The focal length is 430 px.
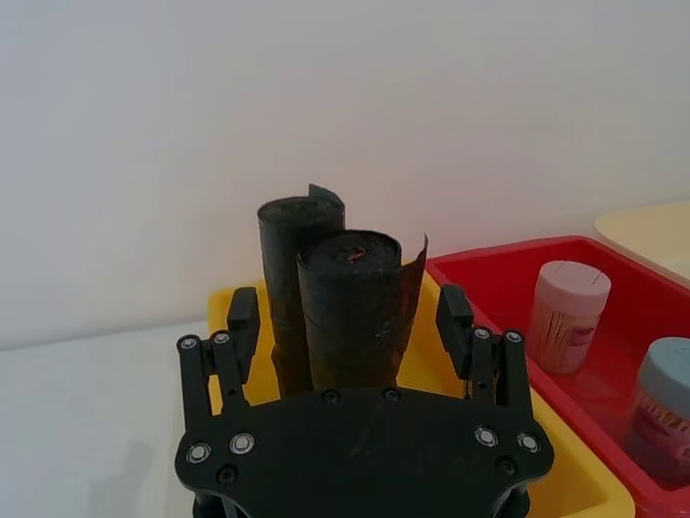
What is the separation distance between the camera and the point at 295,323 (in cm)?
24.0

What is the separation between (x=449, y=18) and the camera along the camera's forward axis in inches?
14.64

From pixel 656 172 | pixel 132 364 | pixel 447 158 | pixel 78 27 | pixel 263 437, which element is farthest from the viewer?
pixel 656 172

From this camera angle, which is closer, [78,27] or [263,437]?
[263,437]

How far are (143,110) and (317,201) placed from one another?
7.74 inches

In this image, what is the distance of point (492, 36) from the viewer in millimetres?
389

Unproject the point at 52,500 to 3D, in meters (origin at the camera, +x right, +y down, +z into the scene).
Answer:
(-0.182, 0.147, 0.261)

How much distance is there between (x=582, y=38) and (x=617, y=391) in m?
0.333

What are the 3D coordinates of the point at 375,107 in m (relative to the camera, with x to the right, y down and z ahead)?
(0.028, -0.144, 0.390)

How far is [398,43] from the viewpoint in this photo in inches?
14.57

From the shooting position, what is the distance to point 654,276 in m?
0.344

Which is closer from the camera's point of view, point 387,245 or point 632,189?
point 387,245

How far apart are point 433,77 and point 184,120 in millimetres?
225

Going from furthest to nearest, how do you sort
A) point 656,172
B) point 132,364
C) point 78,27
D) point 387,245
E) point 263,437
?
point 656,172, point 132,364, point 78,27, point 387,245, point 263,437

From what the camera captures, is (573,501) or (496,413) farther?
(573,501)

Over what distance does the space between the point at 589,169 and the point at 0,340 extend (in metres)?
0.639

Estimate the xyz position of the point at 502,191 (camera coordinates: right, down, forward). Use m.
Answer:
(0.173, -0.079, 0.466)

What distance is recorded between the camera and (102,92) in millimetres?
329

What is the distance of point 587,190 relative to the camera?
0.497 metres

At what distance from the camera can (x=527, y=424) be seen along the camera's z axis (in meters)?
0.106

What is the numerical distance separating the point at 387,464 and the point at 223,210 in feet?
1.113

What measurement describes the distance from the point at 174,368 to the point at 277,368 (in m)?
0.145

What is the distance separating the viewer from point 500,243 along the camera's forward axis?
1.624 ft
